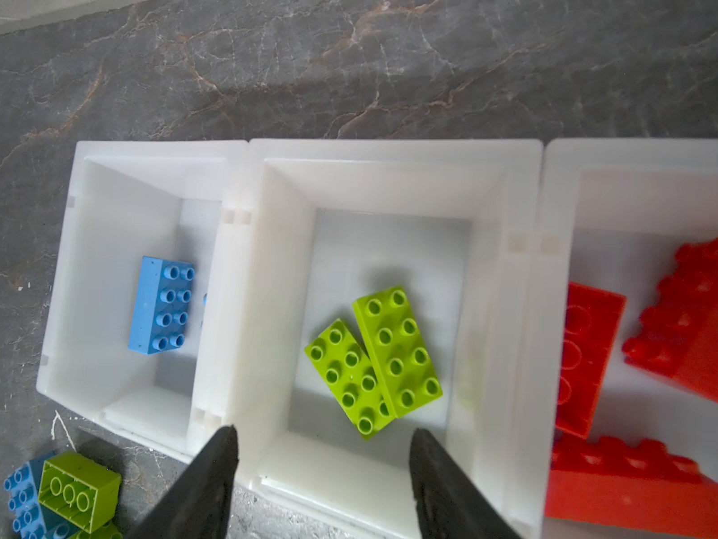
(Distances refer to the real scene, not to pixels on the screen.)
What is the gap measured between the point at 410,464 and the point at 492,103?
192 mm

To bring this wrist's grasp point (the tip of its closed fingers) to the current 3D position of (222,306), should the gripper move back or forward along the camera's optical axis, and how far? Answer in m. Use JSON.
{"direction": "forward", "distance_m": 0.038}

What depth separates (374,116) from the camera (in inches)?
8.20

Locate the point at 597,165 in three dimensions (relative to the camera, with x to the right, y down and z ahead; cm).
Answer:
(7.8, -3.2, 10.8)

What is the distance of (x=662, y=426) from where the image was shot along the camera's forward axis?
15.9 centimetres

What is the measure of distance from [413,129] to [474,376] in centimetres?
14.8

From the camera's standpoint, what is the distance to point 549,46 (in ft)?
0.627

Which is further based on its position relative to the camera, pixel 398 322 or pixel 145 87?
pixel 145 87

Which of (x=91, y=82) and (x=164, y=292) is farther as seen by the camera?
(x=91, y=82)

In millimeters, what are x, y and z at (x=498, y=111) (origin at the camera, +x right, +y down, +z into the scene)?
(83, -90, 193)

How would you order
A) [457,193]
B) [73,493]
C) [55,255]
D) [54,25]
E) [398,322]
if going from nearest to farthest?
[457,193] < [398,322] < [73,493] < [55,255] < [54,25]

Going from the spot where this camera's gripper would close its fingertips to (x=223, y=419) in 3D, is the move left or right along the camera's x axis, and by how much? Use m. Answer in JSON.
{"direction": "left", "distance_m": 0.049}

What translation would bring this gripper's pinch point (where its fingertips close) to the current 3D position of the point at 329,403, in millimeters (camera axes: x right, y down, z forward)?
(-9, 31, 102)

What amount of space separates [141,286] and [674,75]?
33.5 cm

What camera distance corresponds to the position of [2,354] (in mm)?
273

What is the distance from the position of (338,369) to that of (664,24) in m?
0.250

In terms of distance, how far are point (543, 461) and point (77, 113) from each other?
1.423 ft

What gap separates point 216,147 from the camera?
0.459 feet

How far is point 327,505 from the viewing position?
0.485ft

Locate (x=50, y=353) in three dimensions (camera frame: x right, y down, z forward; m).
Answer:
(-0.178, 0.045, 0.154)

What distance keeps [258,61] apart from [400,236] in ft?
0.577

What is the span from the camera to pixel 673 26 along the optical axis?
7.10 inches

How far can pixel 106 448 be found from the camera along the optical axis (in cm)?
23.5

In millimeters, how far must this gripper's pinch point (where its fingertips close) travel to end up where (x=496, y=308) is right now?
73

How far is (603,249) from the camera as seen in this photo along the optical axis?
0.563ft

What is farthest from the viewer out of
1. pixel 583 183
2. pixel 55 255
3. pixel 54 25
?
pixel 54 25
